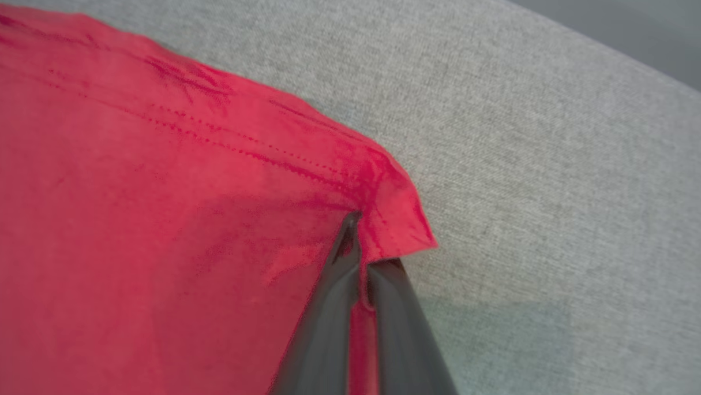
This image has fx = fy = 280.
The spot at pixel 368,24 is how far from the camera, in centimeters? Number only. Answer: 11.4
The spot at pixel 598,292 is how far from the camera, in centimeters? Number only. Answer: 10.8
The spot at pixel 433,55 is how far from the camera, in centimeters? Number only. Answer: 11.4
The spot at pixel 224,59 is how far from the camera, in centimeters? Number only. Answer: 10.8
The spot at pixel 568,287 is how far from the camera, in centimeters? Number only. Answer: 10.9
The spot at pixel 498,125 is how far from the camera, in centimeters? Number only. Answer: 11.5
